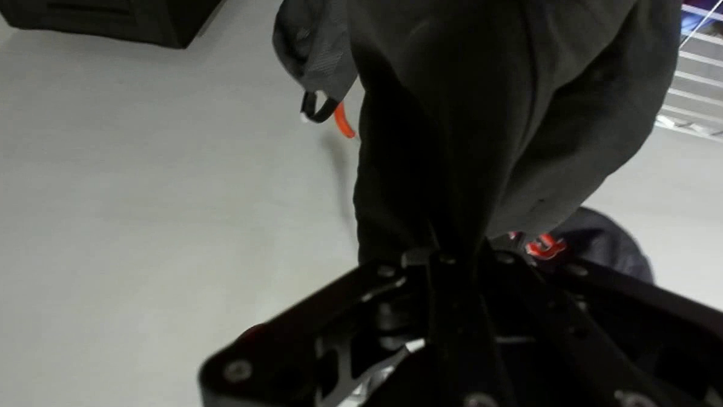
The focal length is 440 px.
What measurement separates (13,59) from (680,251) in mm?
1806

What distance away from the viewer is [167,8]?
41.95 inches

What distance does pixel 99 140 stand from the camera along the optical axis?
113.1 centimetres

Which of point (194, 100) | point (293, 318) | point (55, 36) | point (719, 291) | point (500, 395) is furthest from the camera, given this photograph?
point (55, 36)

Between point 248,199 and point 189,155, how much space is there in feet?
0.68

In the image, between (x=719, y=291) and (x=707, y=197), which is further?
(x=707, y=197)

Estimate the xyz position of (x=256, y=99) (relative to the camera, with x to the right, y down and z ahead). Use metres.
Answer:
(-0.283, -0.281, 1.207)

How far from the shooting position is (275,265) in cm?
92.4

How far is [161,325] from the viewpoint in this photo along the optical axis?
858 millimetres

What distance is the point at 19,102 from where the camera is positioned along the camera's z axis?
1218 millimetres

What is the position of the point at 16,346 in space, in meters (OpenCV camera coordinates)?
(-0.638, 0.265, 0.842)

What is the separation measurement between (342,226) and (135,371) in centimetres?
47.2

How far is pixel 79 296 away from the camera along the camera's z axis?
2.936 ft

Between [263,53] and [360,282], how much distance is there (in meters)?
1.32

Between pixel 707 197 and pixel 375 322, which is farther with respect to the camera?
pixel 707 197

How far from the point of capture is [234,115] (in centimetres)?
117.5

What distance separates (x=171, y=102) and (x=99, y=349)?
657 mm

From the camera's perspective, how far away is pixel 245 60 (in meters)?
1.30

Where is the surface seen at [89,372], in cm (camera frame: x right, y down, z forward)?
(-48.8, 30.3, 81.3)

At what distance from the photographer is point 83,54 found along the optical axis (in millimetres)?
1331

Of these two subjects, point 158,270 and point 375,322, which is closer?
point 375,322

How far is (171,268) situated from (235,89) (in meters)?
0.54

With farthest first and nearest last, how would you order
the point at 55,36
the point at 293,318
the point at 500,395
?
1. the point at 55,36
2. the point at 293,318
3. the point at 500,395
